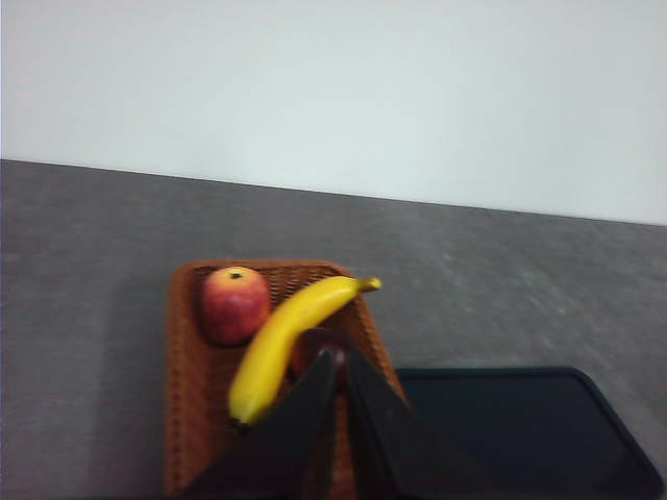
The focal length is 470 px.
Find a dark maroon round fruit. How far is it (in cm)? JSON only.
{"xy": [314, 341], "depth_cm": 43.5}
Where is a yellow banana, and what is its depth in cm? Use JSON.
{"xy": [261, 374], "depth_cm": 41.9}
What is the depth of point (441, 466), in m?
0.073
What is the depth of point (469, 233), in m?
0.813
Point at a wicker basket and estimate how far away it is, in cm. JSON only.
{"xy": [200, 367], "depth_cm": 43.8}
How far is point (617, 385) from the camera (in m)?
0.589
